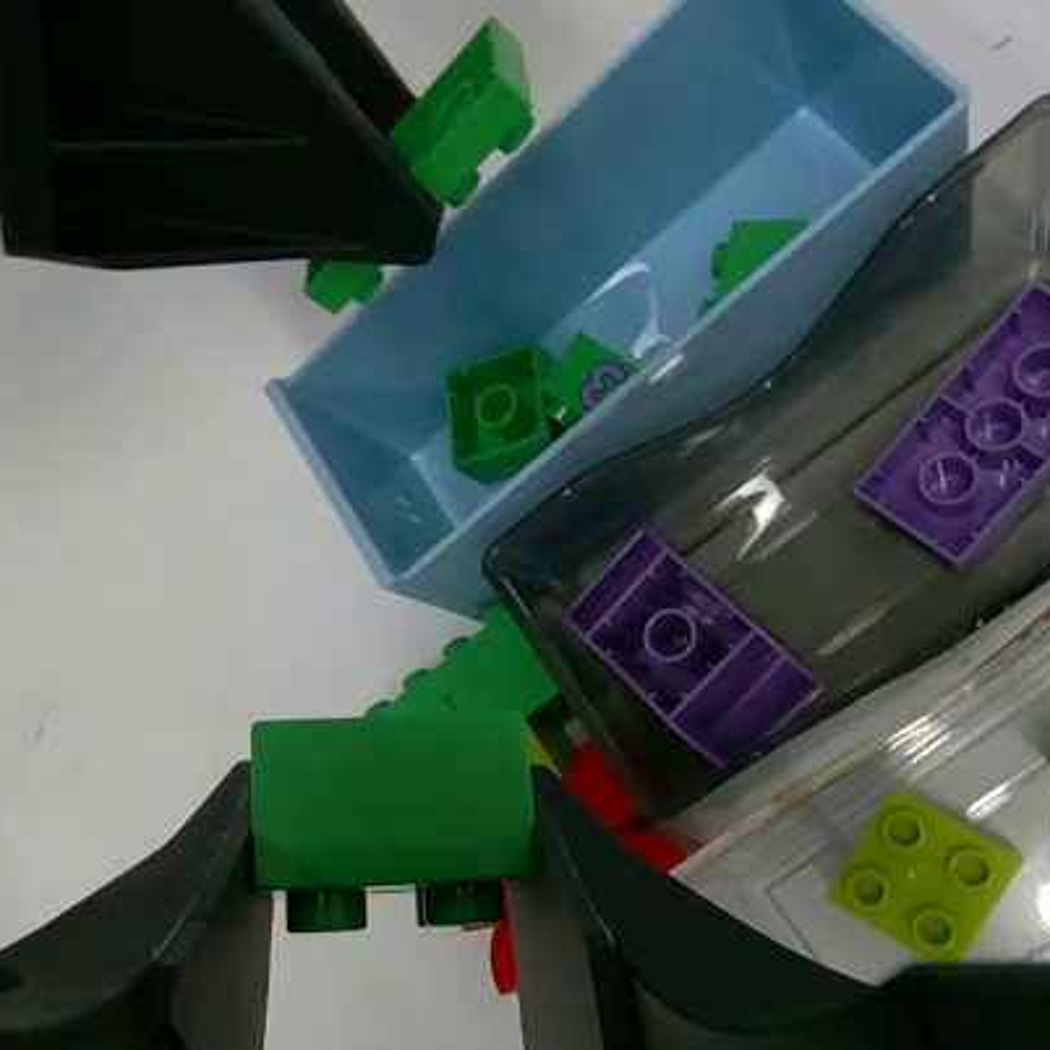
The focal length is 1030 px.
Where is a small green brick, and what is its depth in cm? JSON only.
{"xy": [925, 876], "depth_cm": 23.8}
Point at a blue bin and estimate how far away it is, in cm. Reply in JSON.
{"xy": [750, 105], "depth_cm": 28.5}
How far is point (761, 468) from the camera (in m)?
0.28
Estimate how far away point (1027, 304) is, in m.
0.24
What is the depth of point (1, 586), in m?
0.44
